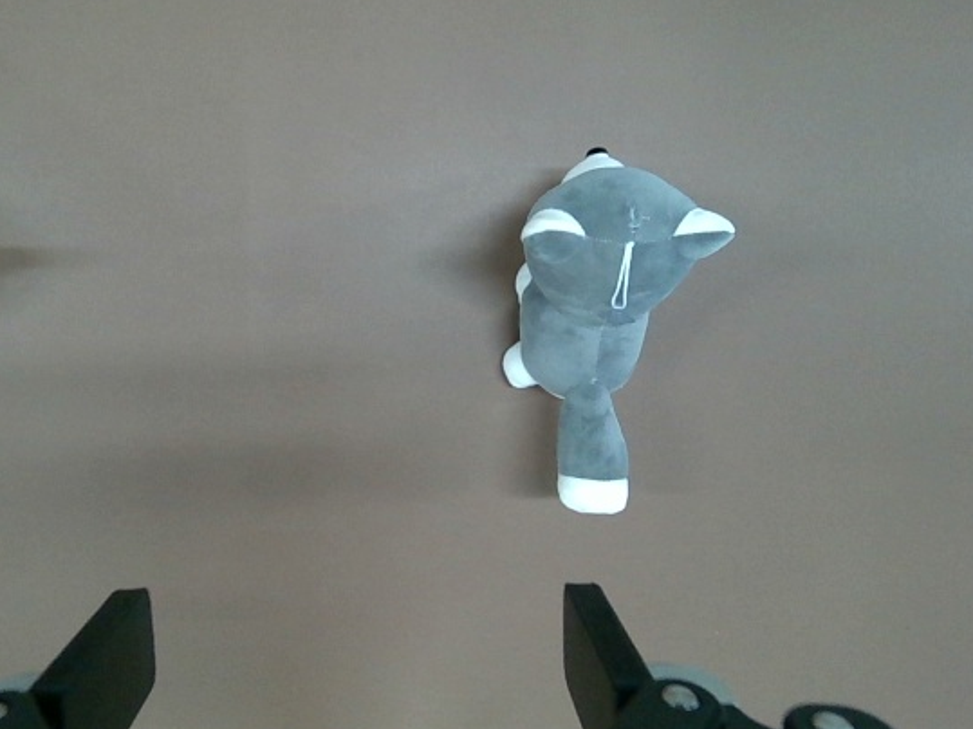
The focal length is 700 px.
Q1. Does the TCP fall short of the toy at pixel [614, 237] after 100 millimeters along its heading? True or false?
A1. true

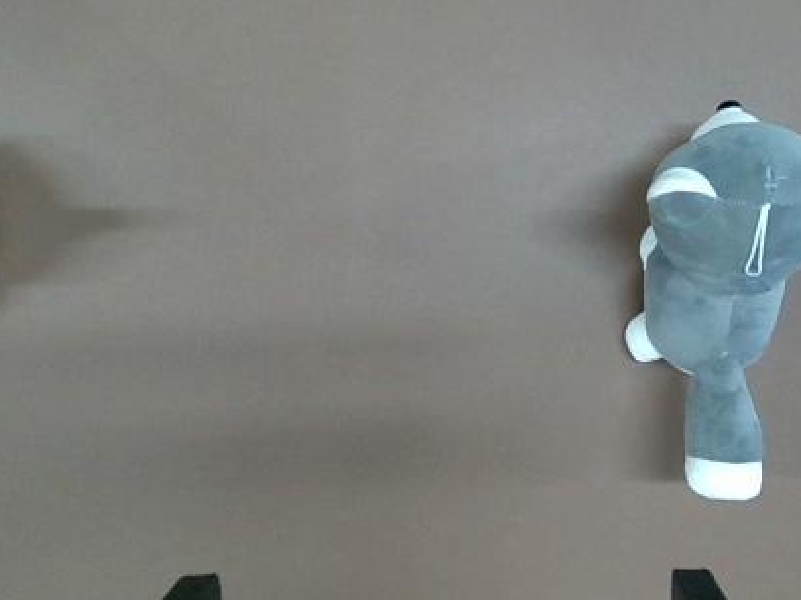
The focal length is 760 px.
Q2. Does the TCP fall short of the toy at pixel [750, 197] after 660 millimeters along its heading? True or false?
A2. false

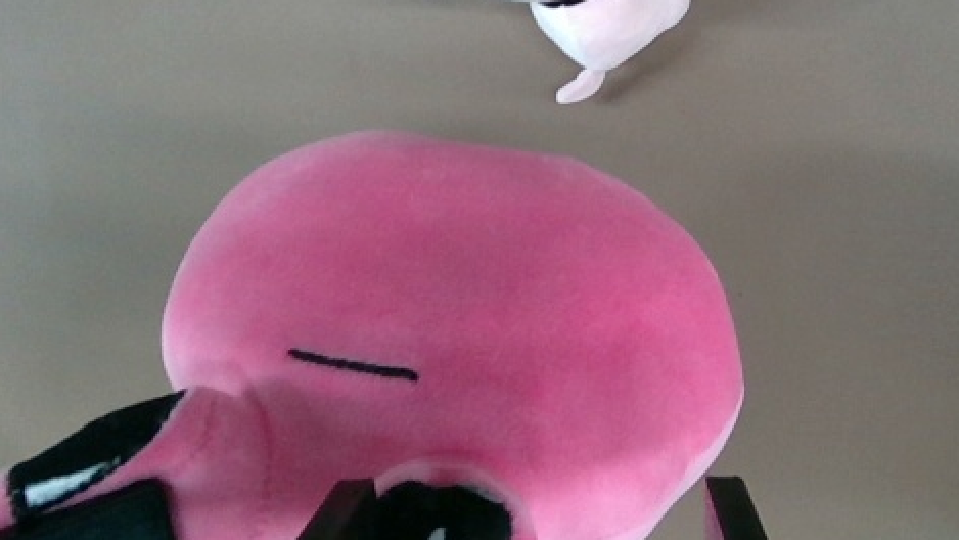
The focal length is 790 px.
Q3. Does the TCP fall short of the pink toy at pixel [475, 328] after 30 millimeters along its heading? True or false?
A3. true

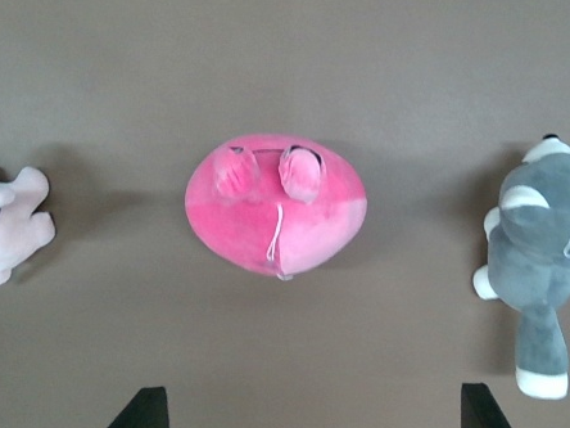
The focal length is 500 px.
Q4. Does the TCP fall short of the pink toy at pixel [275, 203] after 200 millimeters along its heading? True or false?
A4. true

